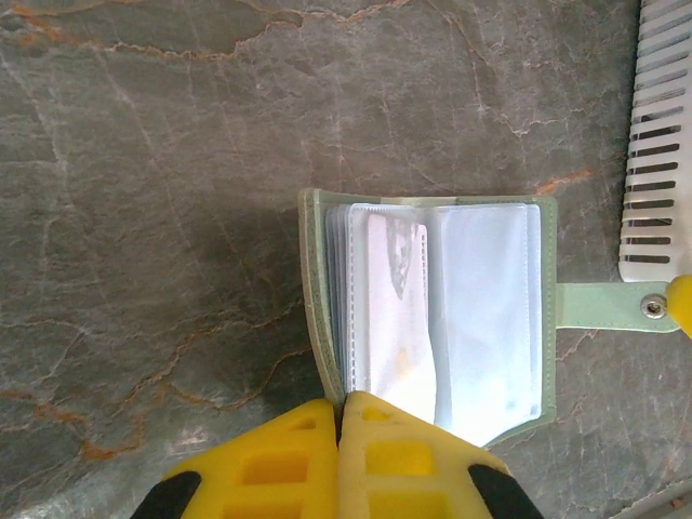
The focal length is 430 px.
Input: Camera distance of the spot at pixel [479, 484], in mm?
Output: 58 mm
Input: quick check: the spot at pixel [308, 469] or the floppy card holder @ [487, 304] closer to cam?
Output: The spot at pixel [308, 469]
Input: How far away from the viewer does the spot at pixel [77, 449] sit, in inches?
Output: 4.0 in
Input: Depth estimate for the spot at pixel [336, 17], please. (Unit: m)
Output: 0.137 m
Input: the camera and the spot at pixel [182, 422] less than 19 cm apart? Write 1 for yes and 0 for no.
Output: 1
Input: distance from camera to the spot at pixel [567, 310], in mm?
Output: 188 mm
